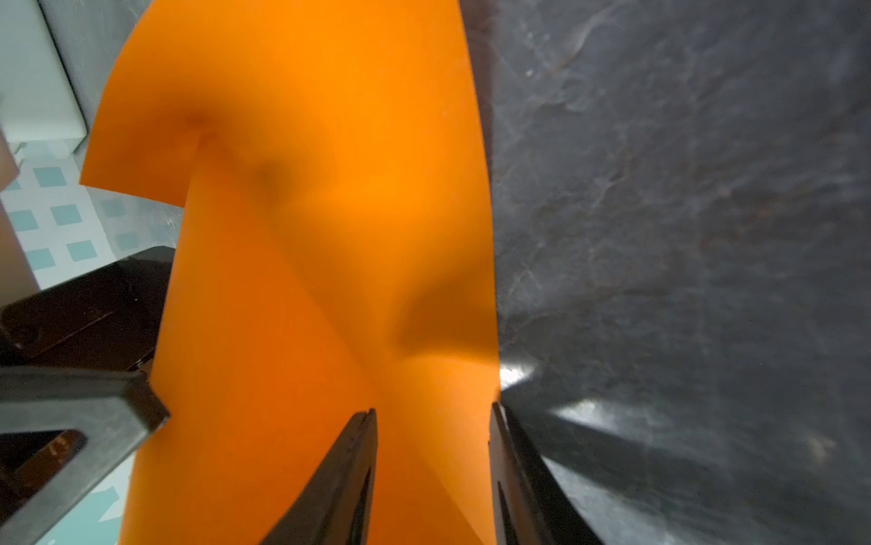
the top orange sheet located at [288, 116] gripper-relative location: Left 2 in, then up 3 in, then forward 1 in.
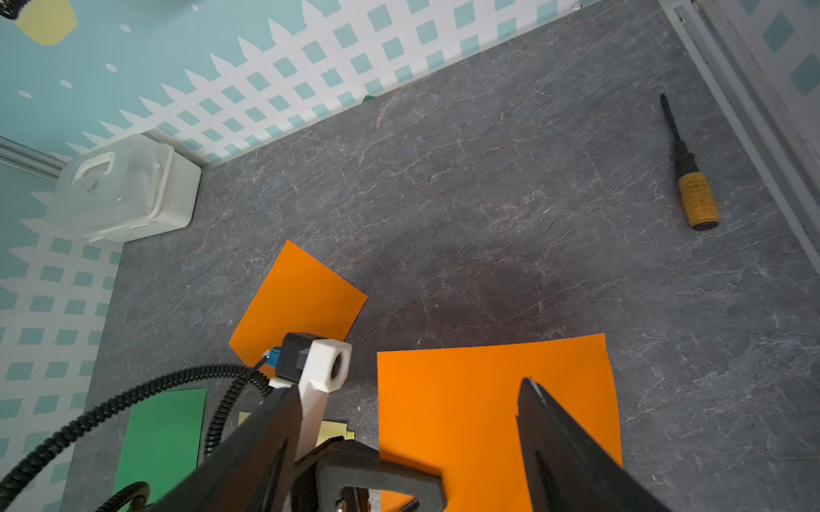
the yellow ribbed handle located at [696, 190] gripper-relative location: Right 12 in, then up 0 in, then forward 9 in.
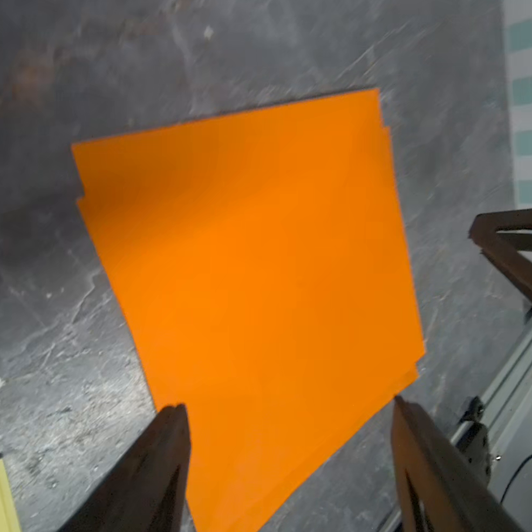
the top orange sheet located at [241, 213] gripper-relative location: Left 1 in, then up 0 in, then forward 4 in.
